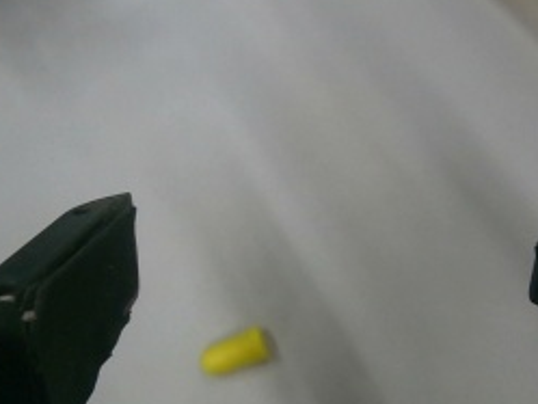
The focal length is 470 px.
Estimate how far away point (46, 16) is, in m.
0.244
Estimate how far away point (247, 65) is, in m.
0.229
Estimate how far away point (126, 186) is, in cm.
20.6
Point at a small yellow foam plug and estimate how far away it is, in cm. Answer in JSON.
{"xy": [240, 351], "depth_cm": 16.9}
